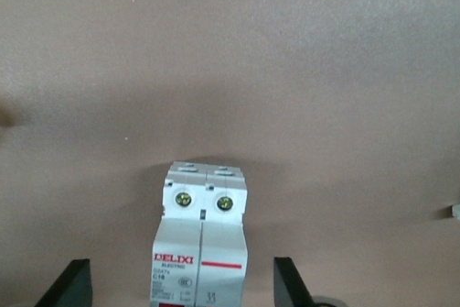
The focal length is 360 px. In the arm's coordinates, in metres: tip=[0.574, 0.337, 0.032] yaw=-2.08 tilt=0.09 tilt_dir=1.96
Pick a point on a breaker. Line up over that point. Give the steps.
Breaker: at (200, 266)
Spot straight below the gripper: (181, 268)
Gap right in the image ≈ 0.010 m
Gap up in the image ≈ 0.018 m
Image right, in the arm's axes = (cos(yaw), sin(yaw)) = (cos(-2.08), sin(-2.08)) = (-0.487, -0.873)
Image up, in the arm's axes = (-sin(yaw), cos(yaw)) = (0.873, -0.487)
Move = gap right * image right + gap up * image up = 0.010 * (-0.487, -0.873) + 0.018 * (0.873, -0.487) = (0.011, -0.017) m
Goal = tip + move = (0.574, 0.337) + (0.011, -0.017) = (0.585, 0.320) m
Length of the move = sqrt(0.011^2 + (-0.017)^2) = 0.02025 m
Already lined up (within 0.02 m)? 0.02025 >= 0.02, so no
